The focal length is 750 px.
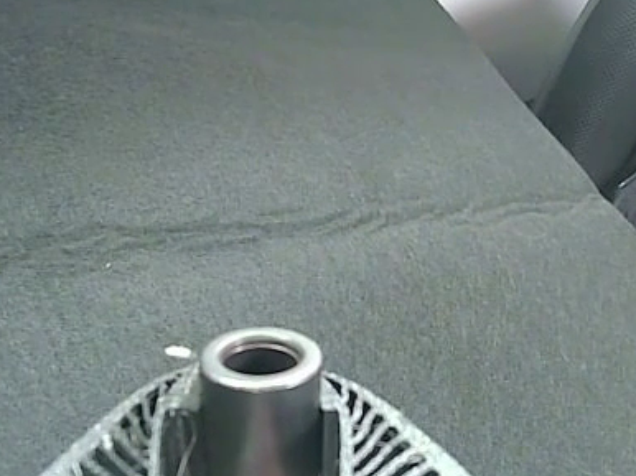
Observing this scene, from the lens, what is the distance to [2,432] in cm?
20.8

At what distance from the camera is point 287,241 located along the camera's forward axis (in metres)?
0.32

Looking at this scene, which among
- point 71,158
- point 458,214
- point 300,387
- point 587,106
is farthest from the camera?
point 587,106

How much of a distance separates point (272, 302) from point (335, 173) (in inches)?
4.00

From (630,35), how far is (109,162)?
0.48 m

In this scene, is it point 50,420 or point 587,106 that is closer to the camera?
point 50,420

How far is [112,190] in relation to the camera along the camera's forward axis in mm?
293

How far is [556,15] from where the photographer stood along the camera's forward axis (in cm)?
91.0

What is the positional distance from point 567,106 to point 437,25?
165 millimetres

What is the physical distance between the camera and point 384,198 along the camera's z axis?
37.8cm

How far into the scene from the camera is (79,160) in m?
0.29

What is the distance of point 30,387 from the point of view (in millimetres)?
220

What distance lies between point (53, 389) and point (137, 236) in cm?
7.6

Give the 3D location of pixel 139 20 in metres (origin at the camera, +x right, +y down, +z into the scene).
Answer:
(-0.091, -0.111, 0.383)

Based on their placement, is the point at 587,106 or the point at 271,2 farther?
the point at 587,106

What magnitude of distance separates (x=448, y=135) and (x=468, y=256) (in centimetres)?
10.6

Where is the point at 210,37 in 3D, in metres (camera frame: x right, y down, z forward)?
(-0.058, -0.108, 0.406)

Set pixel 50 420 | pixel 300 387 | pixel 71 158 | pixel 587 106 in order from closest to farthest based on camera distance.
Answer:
pixel 300 387 < pixel 50 420 < pixel 71 158 < pixel 587 106

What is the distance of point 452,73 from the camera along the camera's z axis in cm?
52.1

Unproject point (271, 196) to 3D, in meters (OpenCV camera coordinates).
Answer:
(-0.021, -0.019, 0.337)

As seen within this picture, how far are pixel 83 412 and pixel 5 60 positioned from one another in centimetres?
16.8

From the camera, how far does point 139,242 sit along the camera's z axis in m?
0.28

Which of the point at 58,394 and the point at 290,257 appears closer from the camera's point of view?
the point at 58,394
